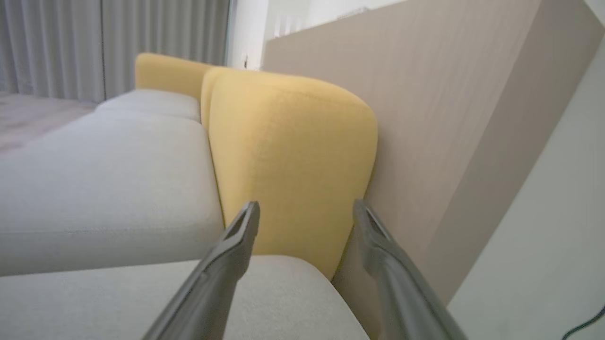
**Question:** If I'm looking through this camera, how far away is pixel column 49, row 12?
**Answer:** 232.8 cm

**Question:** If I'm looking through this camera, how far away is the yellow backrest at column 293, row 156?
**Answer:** 45.9 cm

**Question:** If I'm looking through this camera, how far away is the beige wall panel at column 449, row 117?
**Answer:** 43.4 cm

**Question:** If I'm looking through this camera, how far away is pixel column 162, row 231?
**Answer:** 48.9 cm

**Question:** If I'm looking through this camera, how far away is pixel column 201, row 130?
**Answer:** 126.1 cm

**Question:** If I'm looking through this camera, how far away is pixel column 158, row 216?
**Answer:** 50.0 cm

